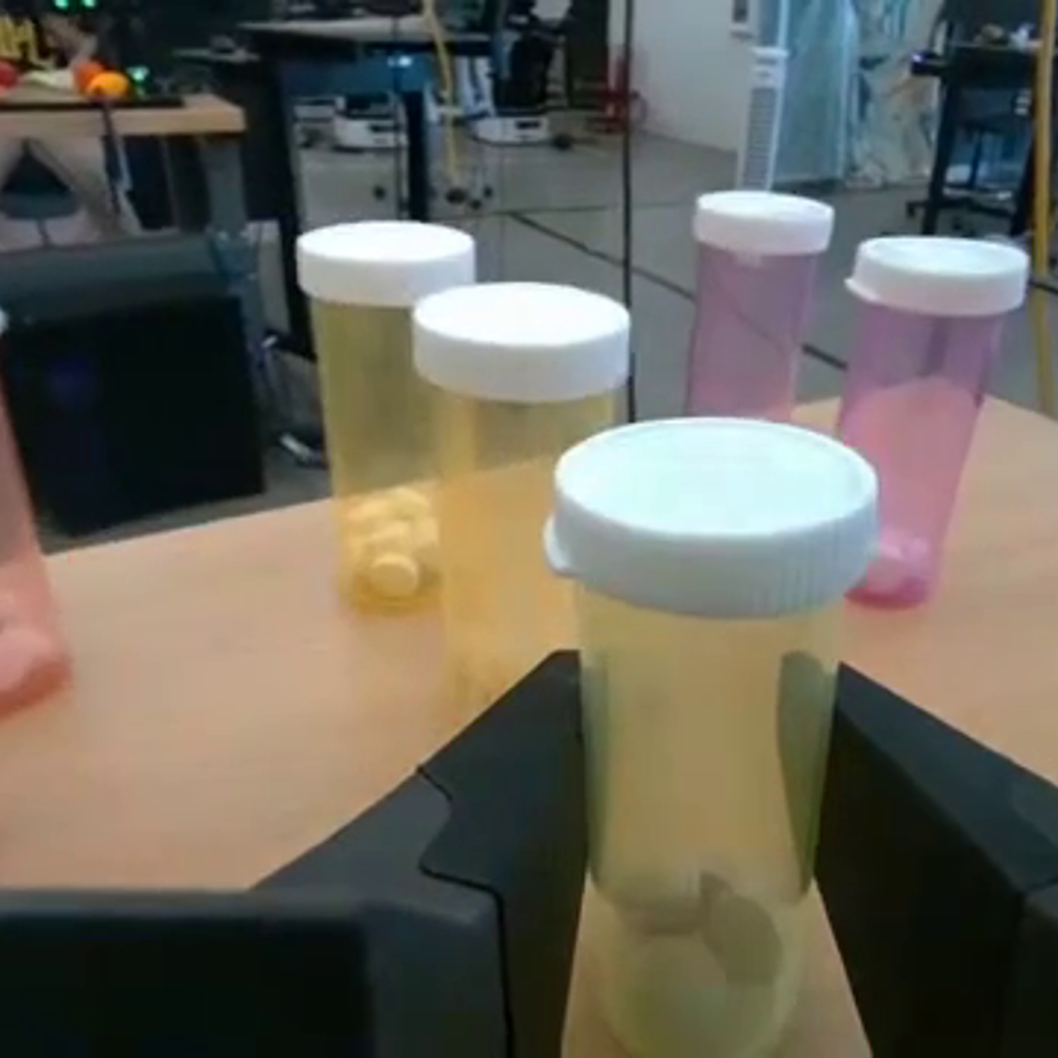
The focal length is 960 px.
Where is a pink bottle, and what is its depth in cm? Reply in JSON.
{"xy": [765, 233], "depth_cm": 18.1}
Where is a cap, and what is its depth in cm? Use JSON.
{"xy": [712, 524], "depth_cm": 7.5}
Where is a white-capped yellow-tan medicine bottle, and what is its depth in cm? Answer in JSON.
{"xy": [386, 263], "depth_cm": 14.2}
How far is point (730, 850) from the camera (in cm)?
8.8
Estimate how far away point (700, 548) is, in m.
0.074
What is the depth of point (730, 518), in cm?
7.6
